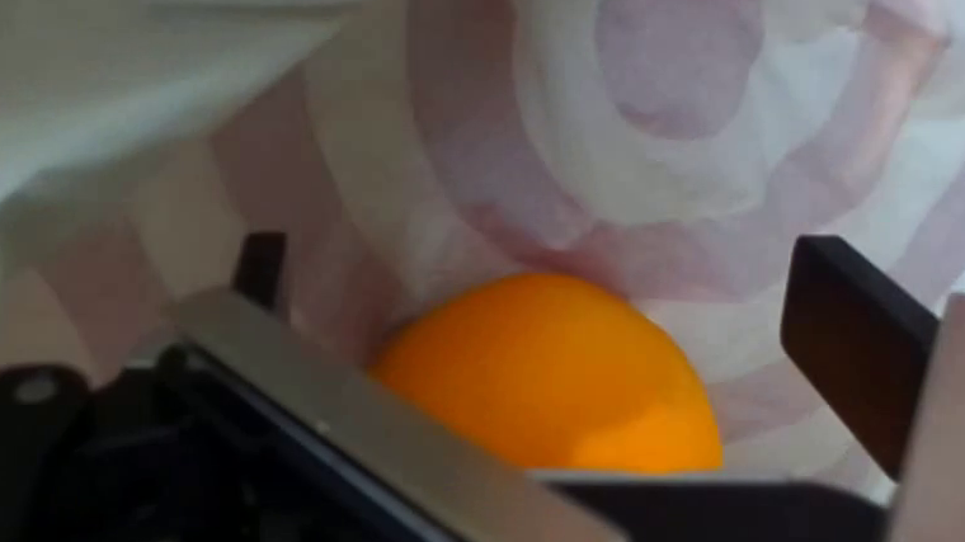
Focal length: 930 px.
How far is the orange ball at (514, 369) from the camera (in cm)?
20.4
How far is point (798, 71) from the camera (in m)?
0.207
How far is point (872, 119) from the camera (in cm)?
21.3
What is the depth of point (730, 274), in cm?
21.9
